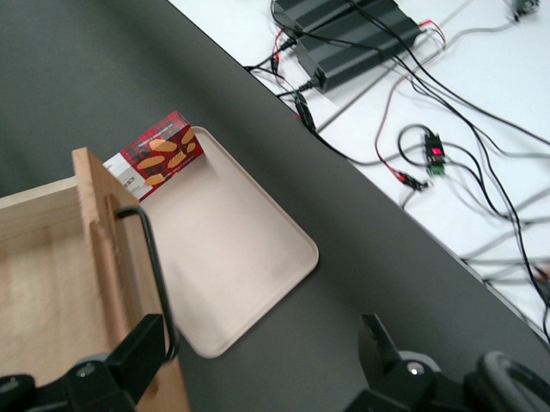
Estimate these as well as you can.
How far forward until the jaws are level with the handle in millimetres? 158 mm
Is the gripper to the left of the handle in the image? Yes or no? No
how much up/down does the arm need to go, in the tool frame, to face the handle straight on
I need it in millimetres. 17 mm up
